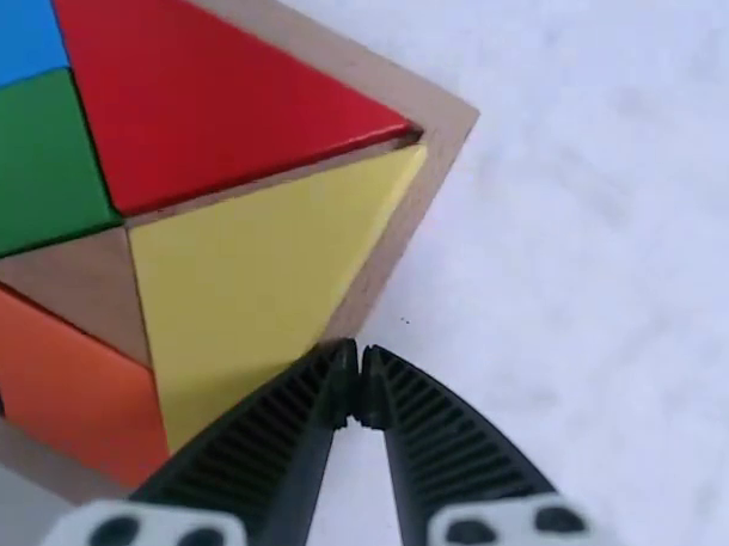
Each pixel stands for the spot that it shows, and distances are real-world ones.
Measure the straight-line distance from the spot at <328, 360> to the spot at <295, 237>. 2.8 cm
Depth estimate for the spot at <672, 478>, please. 12.7 cm
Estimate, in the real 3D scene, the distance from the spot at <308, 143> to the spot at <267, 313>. 3.9 cm
